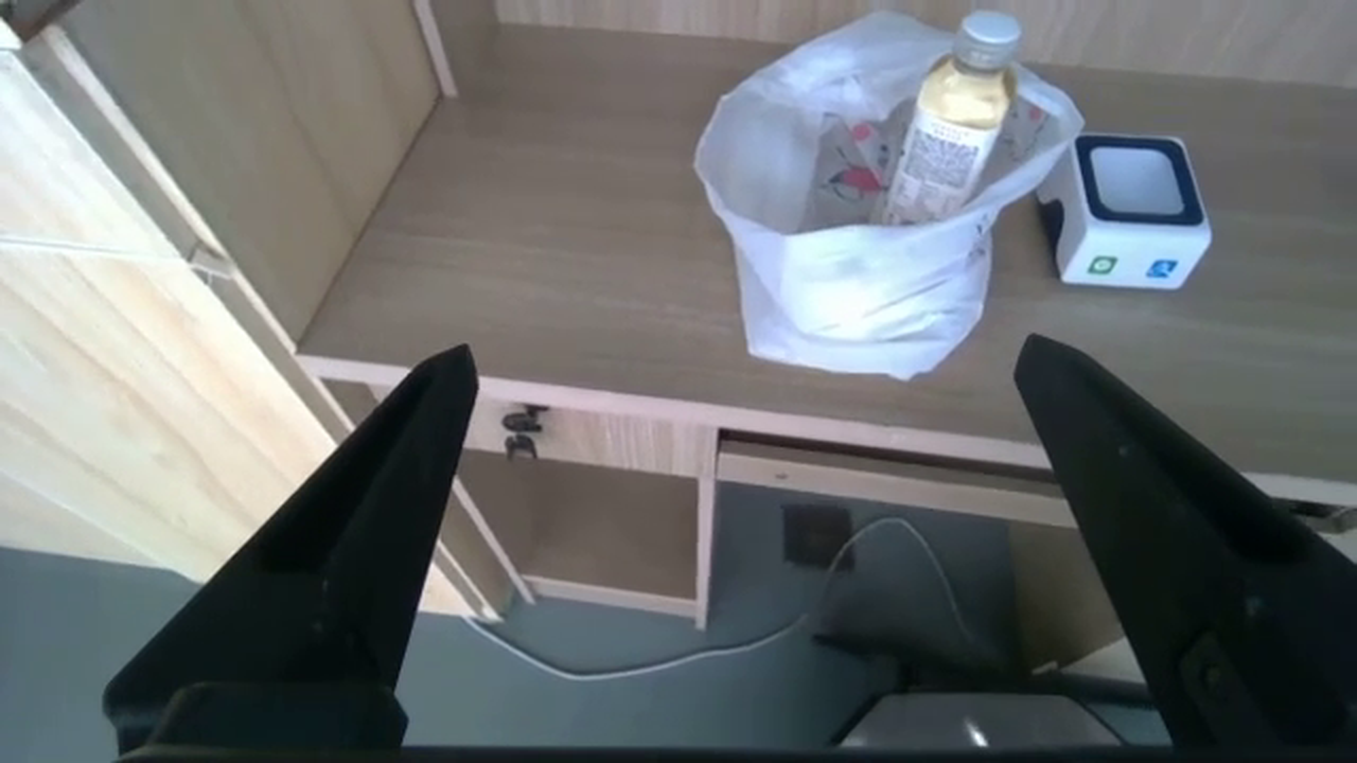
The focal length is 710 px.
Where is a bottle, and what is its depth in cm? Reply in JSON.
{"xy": [967, 83], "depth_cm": 46.5}
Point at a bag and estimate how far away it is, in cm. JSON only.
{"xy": [859, 293], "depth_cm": 45.2}
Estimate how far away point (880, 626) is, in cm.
110.1
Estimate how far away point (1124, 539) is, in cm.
9.8
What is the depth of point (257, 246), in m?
0.471
